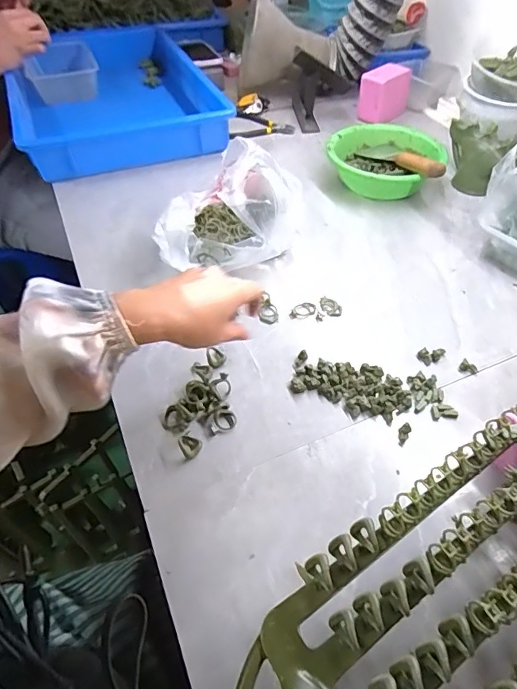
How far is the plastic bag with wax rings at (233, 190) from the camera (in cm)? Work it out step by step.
Edges: (278, 163), (174, 269)
True size ≈ 20.9 cm
Apparent size = √((278 − 174)² + (269 − 163)²) = 148 px
Focal length ≈ 450 px
Distance from the camera = focal length × true size ÷ apparent size = 450 × 20.9 ÷ 148 = 63.5 cm
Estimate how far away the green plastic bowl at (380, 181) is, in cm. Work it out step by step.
Edges: (326, 155), (448, 158)
True size ≈ 21.6 cm
Apparent size = √((448 − 326)² + (158 − 155)²) = 122 px
Distance from the camera = focal length × true size ÷ apparent size = 450 × 21.6 ÷ 122 = 79.7 cm
